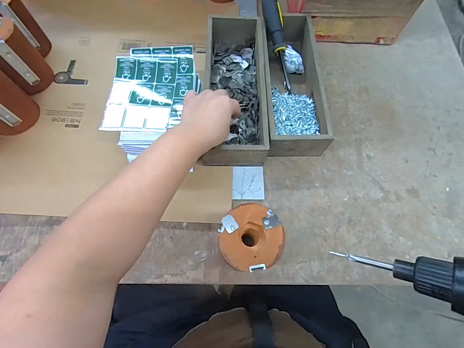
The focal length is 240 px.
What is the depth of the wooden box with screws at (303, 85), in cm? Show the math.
Opposite edges: (295, 15), (301, 156)
Real span: about 26.2 cm
Span in the image = sqrt((301 - 295)^2 + (156 - 15)^2) = 141 px
Depth = focal length * real span / span in the image = 240 * 26.2 / 141 = 44.6 cm
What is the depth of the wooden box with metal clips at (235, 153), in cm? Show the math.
Opposite edges: (238, 17), (235, 166)
Real span: about 26.4 cm
Span in the image = sqrt((238 - 235)^2 + (166 - 17)^2) = 149 px
Depth = focal length * real span / span in the image = 240 * 26.4 / 149 = 42.5 cm
